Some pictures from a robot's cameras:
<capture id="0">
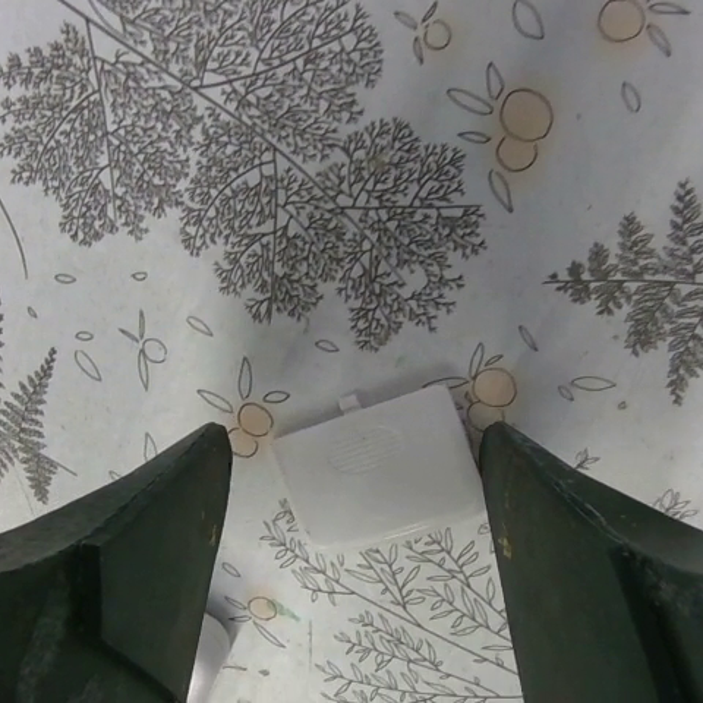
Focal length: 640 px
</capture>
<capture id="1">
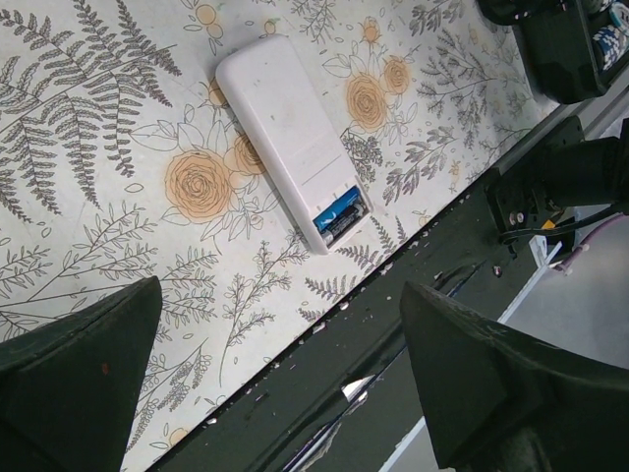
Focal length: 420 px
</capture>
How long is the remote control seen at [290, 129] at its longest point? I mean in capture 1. about 5.1 inches
